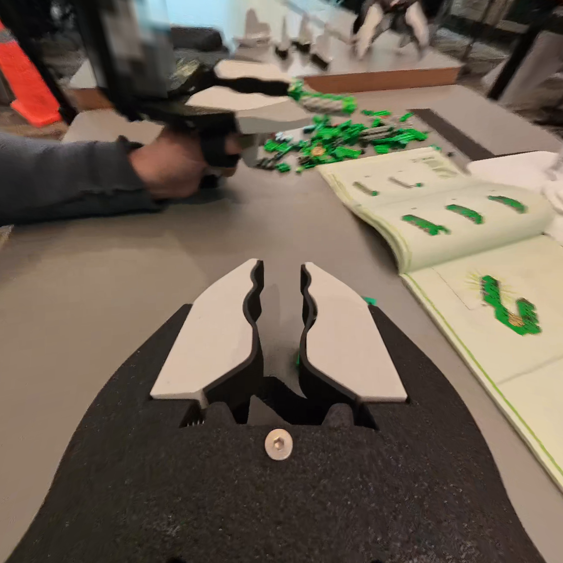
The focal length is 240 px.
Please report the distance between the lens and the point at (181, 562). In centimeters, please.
3.7 centimeters
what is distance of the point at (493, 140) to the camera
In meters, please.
0.372 meters
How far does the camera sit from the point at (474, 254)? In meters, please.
0.232 meters
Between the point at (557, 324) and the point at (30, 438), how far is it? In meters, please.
0.384 meters
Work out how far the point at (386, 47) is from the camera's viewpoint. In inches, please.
22.5 inches
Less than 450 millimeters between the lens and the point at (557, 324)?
Yep
